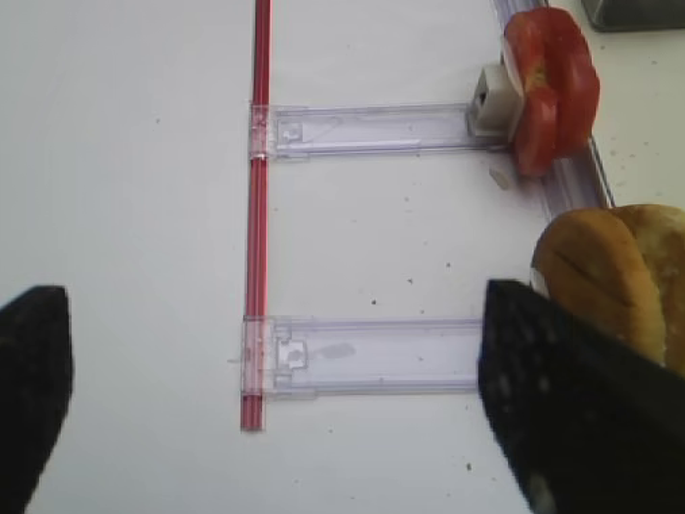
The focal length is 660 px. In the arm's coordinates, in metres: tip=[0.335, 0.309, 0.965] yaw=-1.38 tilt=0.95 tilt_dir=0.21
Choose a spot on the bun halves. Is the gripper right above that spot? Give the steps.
Bun halves: at (630, 282)
Spot straight below the gripper: (288, 497)
Error right in the image ~ 0.128 m
Error up in the image ~ 0.058 m
Image right, in the arm's axes = (cos(yaw), sin(yaw)) = (cos(-1.38), sin(-1.38)) = (0.190, -0.982)
Image up, in the arm's axes = (-sin(yaw), cos(yaw)) = (0.982, 0.190)
Move = error right * image right + error up * image up = 0.128 * (0.190, -0.982) + 0.058 * (0.982, 0.190) = (0.081, -0.115) m
Goal = tip + move = (0.335, 0.309) + (0.081, -0.115) = (0.416, 0.194) m
Length of the move = sqrt(0.081**2 + (-0.115)**2) = 0.141 m
Lined up (within 0.02 m)? 0.141 >= 0.02, so no
